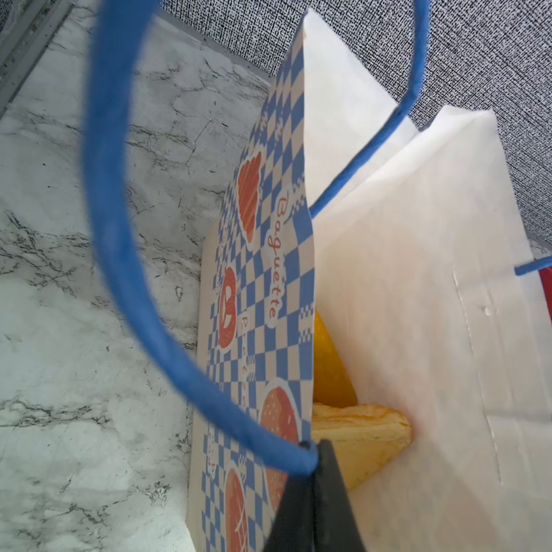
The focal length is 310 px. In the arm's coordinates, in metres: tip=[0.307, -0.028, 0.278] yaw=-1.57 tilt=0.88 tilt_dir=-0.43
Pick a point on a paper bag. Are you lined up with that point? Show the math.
Paper bag: pixel (405, 286)
Spot straight below the gripper: (303, 459)
Error right in the picture ≈ 0.116 m
Error up in the picture ≈ 0.085 m
Picture right, in the arm's axes = (cos(yaw), sin(yaw)) = (cos(-1.57), sin(-1.57)) = (0.001, -1.000)
Picture up, in the arm's axes = (-sin(yaw), cos(yaw)) = (1.000, 0.001)
Move = error right · picture right + error up · picture up = 0.116 · (0.001, -1.000) + 0.085 · (1.000, 0.001) = (0.085, -0.116) m
New position = tip + move = (0.307, -0.028) + (0.085, -0.116) = (0.392, -0.144) m
Distance to move = √(0.085² + (-0.116)²) = 0.144 m
Lined up (within 0.02 m)? 0.144 ≥ 0.02, so no
